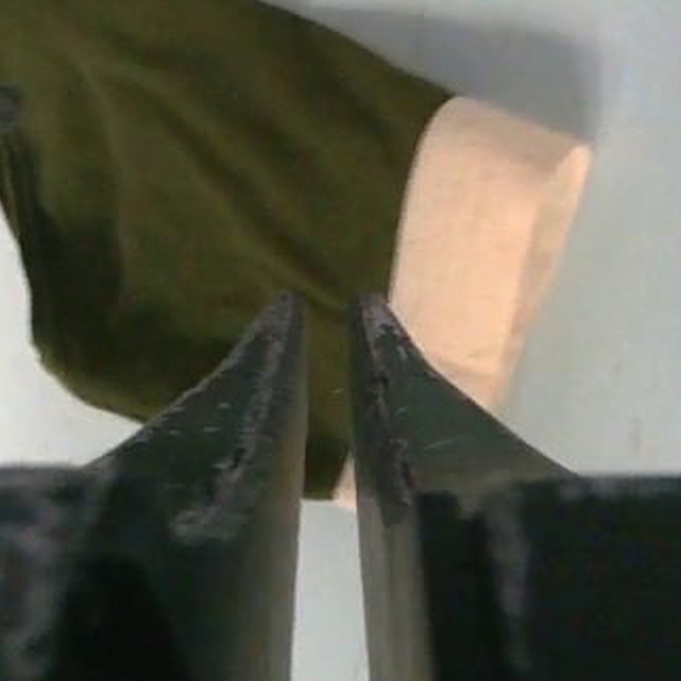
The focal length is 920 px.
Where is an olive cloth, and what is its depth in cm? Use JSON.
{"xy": [219, 168], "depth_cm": 28.2}
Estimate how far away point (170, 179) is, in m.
0.30
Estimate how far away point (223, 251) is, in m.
0.29
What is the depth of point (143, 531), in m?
0.03
